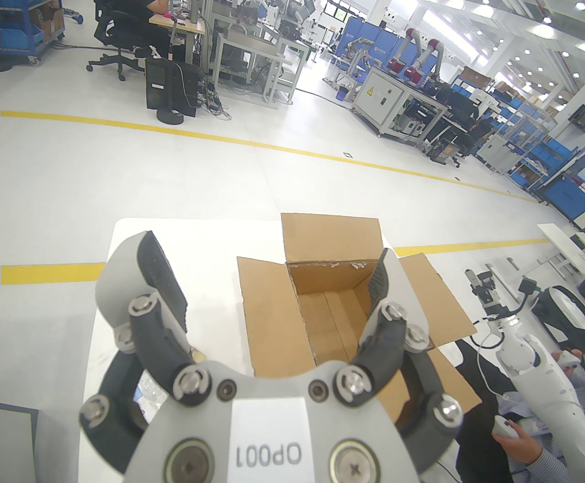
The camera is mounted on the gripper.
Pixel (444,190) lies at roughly 3.54 m from the camera.
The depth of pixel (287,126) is 2.95 m.
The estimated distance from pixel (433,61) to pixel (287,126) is 3.64 m.
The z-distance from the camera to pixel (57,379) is 0.75 m.
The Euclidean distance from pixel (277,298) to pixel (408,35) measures 5.58 m.
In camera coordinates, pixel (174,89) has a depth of 2.07 m.
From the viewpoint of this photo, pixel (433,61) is 3.95 m away.
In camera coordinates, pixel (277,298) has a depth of 0.40 m.
